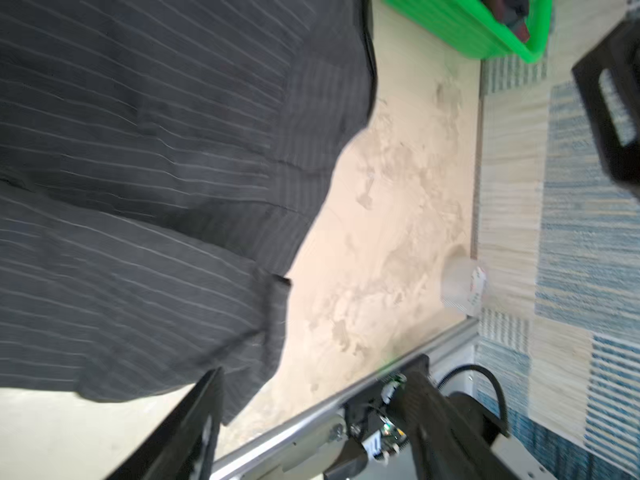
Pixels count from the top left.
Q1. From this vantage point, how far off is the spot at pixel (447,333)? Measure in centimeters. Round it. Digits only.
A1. 53

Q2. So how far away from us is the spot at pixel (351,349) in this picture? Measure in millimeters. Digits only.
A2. 391

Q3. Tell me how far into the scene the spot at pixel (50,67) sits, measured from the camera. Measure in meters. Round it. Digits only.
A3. 0.17

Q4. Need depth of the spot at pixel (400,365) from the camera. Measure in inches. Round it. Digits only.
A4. 18

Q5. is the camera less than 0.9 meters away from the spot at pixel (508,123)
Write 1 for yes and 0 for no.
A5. 1

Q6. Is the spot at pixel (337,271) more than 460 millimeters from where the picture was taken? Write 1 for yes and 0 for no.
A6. 0

